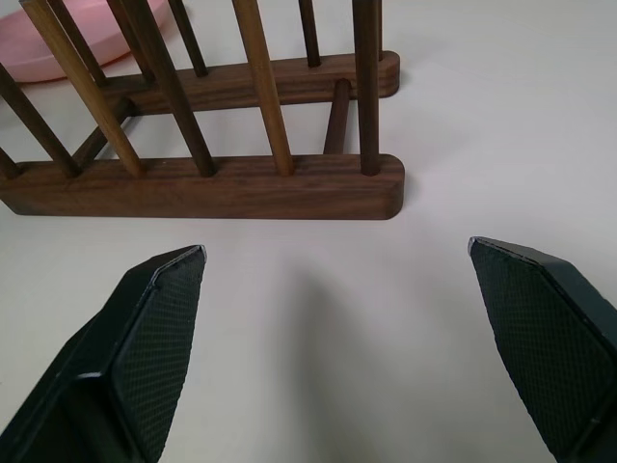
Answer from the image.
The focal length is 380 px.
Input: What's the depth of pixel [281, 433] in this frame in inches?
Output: About 4.8 inches.
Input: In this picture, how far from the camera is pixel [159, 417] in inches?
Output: About 2.7 inches.
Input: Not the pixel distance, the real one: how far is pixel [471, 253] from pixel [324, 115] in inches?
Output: About 6.3 inches.
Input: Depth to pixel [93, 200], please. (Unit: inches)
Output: About 7.8 inches.
